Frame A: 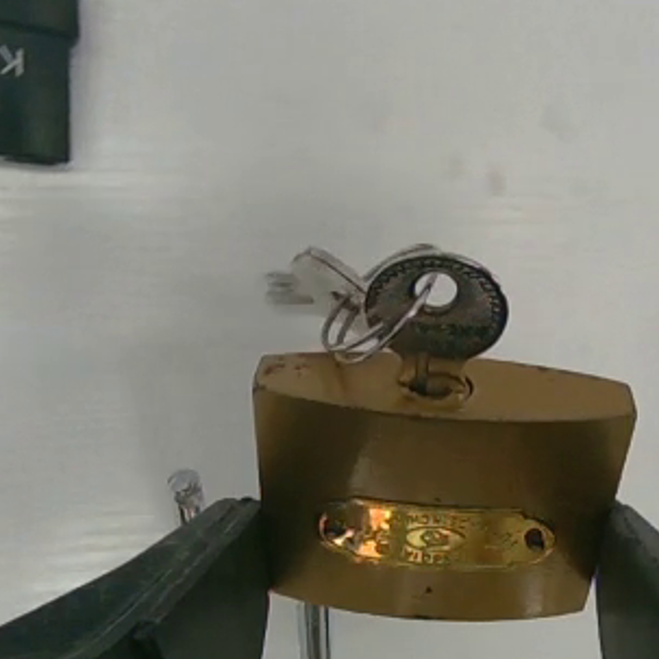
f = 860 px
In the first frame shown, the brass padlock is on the right.
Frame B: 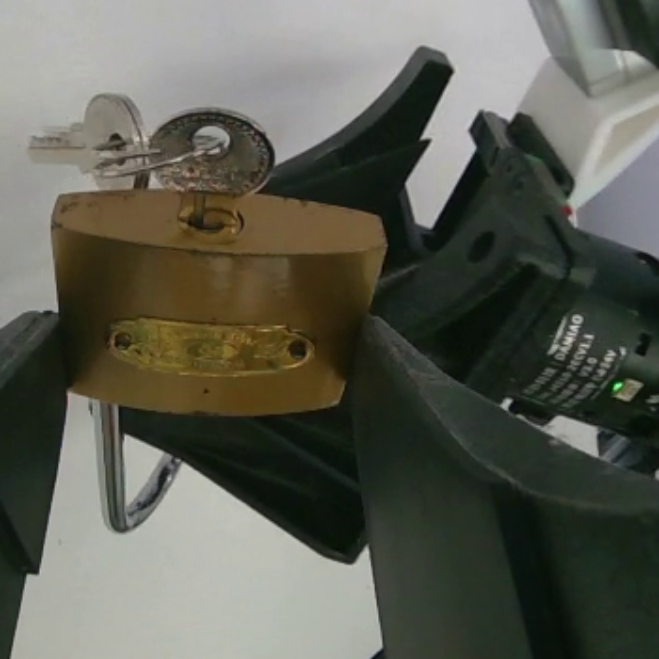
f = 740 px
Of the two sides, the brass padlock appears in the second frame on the left.
